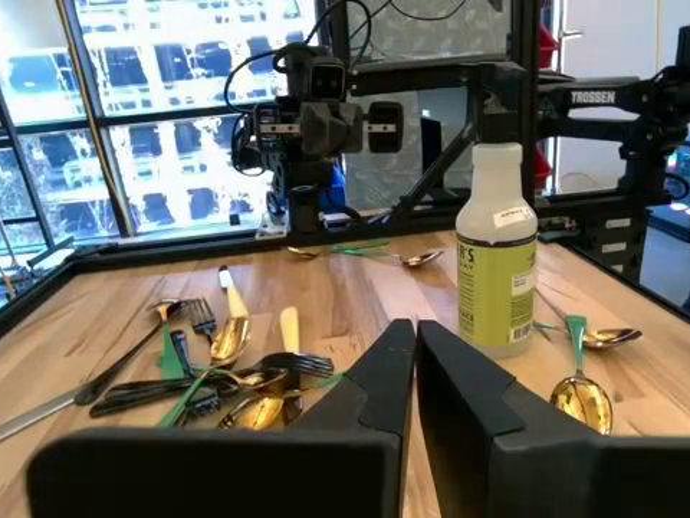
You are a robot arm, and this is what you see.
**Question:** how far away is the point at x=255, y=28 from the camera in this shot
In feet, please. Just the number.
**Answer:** 10.8

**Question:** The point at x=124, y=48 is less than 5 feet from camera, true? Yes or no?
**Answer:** no

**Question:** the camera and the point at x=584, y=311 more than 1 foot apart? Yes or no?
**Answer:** yes

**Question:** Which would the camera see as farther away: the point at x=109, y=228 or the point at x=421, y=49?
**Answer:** point at x=109, y=228

